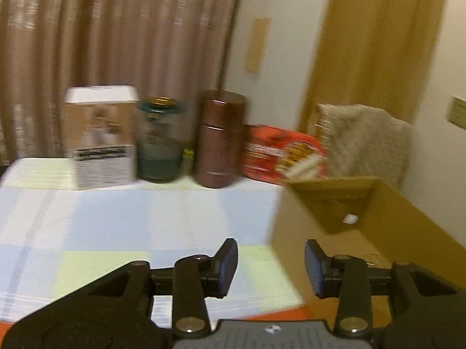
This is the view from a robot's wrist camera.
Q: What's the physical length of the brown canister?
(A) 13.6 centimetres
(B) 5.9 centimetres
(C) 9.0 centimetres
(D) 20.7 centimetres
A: (D)
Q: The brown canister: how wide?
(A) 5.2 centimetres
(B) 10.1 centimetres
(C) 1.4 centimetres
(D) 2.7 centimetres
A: (B)
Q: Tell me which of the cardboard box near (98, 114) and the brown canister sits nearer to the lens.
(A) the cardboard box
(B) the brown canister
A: (A)
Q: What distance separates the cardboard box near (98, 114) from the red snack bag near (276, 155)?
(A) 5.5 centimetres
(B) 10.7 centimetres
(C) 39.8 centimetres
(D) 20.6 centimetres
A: (C)
